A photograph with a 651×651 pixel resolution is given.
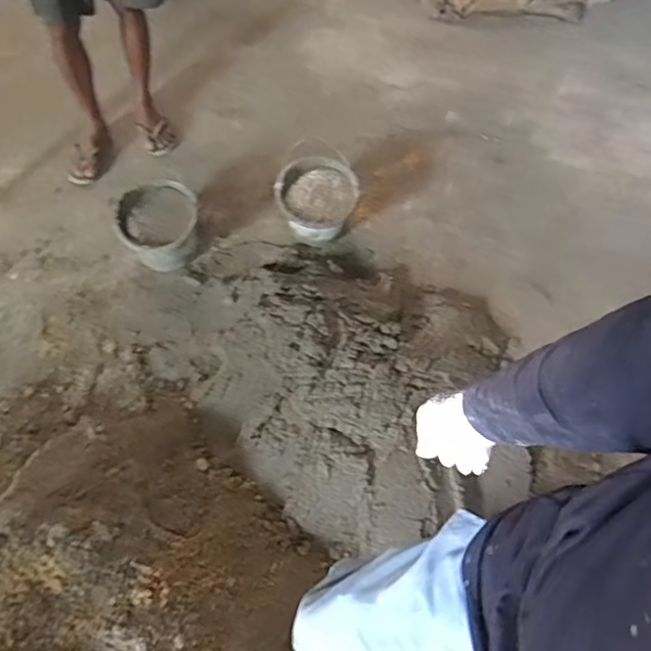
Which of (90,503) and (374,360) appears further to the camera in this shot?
(374,360)

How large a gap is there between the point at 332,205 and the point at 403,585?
122.0cm

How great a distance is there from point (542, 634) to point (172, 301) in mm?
1466

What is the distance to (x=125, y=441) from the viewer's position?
1343 mm

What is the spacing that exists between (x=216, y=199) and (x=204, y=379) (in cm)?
63.7

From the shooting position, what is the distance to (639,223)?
1896 mm

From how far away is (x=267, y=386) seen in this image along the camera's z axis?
141.6 centimetres

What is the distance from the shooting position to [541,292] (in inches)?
67.39

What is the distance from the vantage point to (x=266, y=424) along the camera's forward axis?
137.2 centimetres

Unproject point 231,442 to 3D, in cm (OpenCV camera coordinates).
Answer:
(-22.0, 27.2, 139.6)

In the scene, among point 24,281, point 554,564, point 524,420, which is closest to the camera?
point 554,564

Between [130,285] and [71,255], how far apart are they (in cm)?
19.9

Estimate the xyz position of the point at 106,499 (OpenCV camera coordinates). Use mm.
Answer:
(-446, 352, 1216)

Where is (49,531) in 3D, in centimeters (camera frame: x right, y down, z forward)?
(-50.0, 37.3, 108.4)

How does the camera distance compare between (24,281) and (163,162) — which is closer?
(24,281)

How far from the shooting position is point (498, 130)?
82.20 inches

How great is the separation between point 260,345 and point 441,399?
0.859m

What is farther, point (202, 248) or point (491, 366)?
point (202, 248)

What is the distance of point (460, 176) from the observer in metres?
1.959

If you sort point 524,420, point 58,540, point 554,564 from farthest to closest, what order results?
point 58,540, point 524,420, point 554,564

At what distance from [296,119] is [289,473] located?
126.4 cm

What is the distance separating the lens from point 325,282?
1.614 metres

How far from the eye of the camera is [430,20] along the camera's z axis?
2410mm
